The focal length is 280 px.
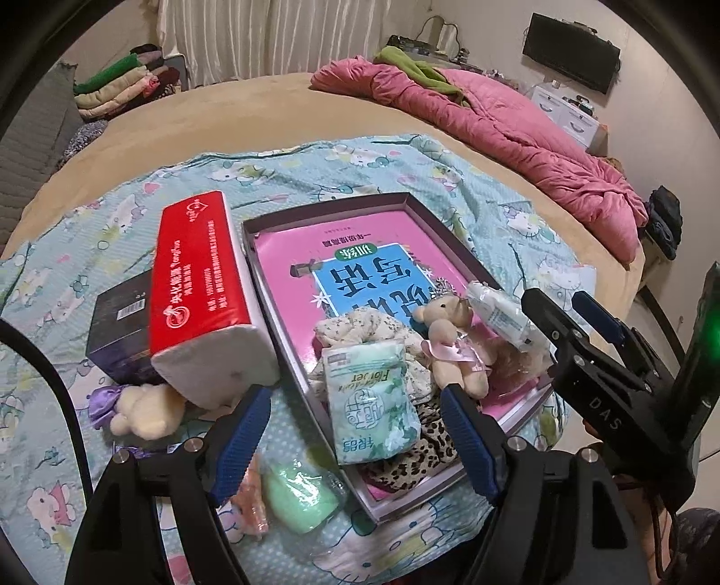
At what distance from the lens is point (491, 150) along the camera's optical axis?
58.2 centimetres

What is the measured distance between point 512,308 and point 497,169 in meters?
0.558

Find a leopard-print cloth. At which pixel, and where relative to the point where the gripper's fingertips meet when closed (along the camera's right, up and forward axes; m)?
[416, 459], offset (0.042, -0.066, 0.040)

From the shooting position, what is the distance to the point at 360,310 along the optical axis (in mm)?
237

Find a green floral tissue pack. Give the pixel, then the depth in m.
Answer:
(371,403), 0.156 m

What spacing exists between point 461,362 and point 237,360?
0.522 ft

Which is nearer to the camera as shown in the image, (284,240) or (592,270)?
(284,240)

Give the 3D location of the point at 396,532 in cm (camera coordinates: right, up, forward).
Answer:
(2.9, -16.0, 15.6)

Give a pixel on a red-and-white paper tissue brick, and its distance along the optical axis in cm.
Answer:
(203,284), 15.7 cm

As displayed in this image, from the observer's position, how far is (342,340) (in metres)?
0.203

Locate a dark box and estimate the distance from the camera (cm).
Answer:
(119, 329), 15.4 cm

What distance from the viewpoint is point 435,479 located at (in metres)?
0.167

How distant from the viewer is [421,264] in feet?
1.010

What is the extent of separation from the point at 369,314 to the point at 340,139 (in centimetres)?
47.3

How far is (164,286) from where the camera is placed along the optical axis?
15.4 cm

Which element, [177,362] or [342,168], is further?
[342,168]

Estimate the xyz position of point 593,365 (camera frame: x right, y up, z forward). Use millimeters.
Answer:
(112, -24, 94)

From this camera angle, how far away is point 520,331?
180 millimetres

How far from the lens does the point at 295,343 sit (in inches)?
9.09

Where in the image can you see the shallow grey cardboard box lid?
[448,244]

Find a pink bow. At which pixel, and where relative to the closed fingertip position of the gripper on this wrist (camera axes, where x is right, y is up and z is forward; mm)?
(447, 352), offset (68, 7, 70)

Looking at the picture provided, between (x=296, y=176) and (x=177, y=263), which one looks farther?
(x=296, y=176)

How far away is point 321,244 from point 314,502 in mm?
252
